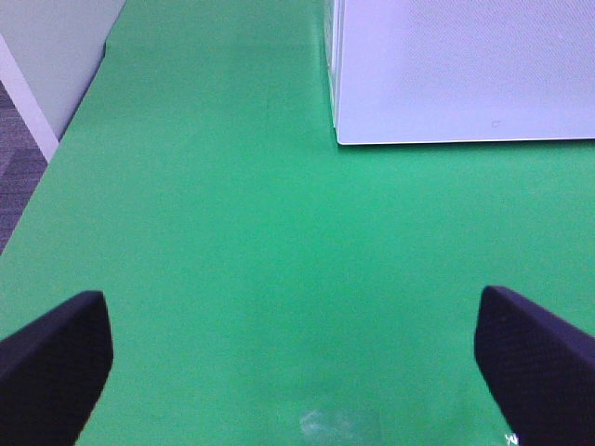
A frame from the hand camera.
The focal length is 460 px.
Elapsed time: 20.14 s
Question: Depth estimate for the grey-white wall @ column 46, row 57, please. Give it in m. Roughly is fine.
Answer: 0.59 m

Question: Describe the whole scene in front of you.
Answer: A smooth green surface fills most of the view, with a pale grey-white panel or box side standing at the upper right and another pale surface at the upper left corner. Two dark, blurry gripper fingers reach in from the lower left and lower right. Faint reflections show on the green surface near the bottom.

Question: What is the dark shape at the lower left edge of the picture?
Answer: It looks like one of your gripper's fingers.

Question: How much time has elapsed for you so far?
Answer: 20.14 s

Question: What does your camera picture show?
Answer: It shows a mostly bare green surface with pale upright panels along the top and two dark gripper fingers at the lower sides.

